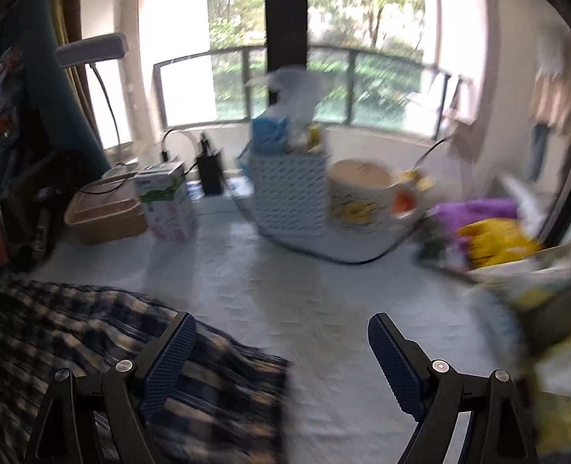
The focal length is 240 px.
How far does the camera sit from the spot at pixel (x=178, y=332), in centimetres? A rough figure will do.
Estimated at 9 cm.
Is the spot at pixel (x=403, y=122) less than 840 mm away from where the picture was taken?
Nope
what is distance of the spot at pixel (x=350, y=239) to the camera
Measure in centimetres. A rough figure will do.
Roughly 32 cm from the viewpoint.
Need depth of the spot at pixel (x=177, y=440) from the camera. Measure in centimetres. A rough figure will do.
It's roughly 11 cm from the lens.
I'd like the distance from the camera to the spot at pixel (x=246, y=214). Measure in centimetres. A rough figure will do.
Roughly 37 cm from the viewpoint.
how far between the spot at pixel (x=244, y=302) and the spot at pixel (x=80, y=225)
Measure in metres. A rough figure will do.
Approximately 0.29 m.
